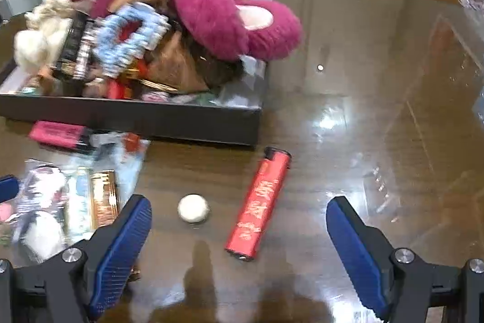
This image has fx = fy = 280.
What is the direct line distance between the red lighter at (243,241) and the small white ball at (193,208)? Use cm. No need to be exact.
It comes to 4 cm.
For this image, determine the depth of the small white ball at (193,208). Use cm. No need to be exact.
Around 17 cm.
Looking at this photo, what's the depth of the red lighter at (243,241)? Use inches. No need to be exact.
Around 6 in.
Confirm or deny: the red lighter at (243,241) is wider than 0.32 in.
Yes
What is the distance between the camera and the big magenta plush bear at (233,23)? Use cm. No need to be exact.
The big magenta plush bear at (233,23) sits about 18 cm away.
